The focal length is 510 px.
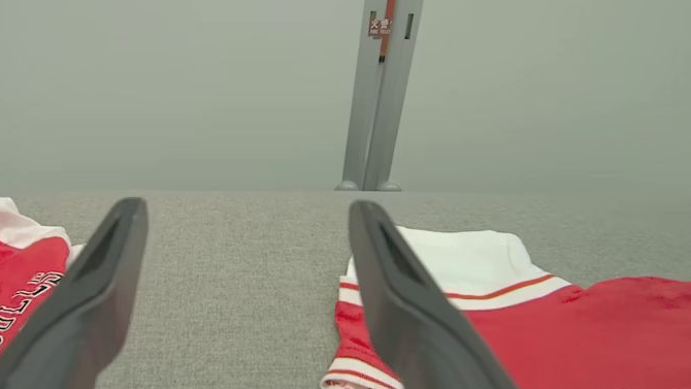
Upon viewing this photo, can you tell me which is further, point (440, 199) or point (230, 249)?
point (440, 199)

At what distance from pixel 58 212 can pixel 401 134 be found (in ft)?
1.776

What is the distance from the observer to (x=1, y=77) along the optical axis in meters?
0.630

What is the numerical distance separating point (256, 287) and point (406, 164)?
53.7 cm

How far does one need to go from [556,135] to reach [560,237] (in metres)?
0.452

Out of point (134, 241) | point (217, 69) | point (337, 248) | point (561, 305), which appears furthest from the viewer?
point (217, 69)

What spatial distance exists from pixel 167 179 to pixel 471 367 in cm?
73.8

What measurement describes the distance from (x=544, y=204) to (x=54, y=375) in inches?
20.49

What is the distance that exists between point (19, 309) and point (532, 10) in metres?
0.749

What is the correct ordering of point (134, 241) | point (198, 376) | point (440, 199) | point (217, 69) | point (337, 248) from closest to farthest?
point (134, 241)
point (198, 376)
point (337, 248)
point (440, 199)
point (217, 69)

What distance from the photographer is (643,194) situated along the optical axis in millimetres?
961

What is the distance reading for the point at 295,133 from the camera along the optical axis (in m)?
0.772

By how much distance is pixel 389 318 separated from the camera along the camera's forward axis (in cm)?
8.5

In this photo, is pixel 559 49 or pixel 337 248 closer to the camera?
pixel 337 248

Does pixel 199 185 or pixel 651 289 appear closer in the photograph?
pixel 651 289

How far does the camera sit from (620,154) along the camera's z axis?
2.991 ft

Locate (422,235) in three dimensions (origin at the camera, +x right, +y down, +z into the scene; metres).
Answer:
(0.058, 0.032, 0.419)

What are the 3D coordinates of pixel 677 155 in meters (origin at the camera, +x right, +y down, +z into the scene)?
(0.526, -0.064, 0.936)

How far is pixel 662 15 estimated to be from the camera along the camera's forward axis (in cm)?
81.3

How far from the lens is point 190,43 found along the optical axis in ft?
2.213

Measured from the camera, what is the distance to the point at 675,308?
37.7cm

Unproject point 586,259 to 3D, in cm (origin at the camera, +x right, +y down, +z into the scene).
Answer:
(18.1, 5.0, 43.4)

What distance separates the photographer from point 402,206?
483mm
